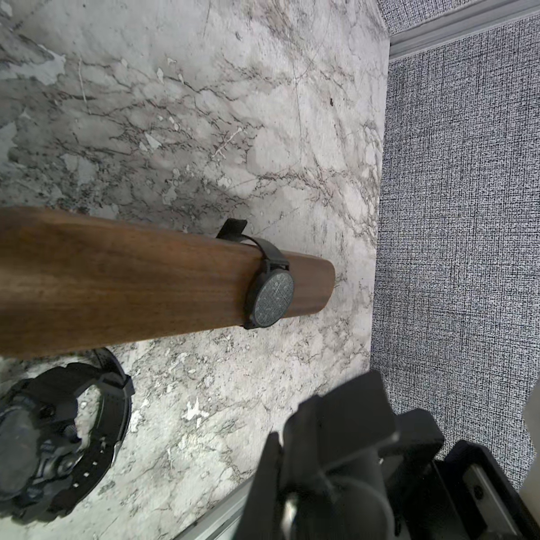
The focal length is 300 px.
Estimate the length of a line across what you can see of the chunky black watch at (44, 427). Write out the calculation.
Actual size: about 7.1 cm
Opposite edges: (2, 402), (109, 467)
Size in the image = sqrt((109 - 2)^2 + (467 - 402)^2) = 125 px
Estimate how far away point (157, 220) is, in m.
0.221
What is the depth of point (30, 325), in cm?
9.9
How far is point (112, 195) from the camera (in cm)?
19.4
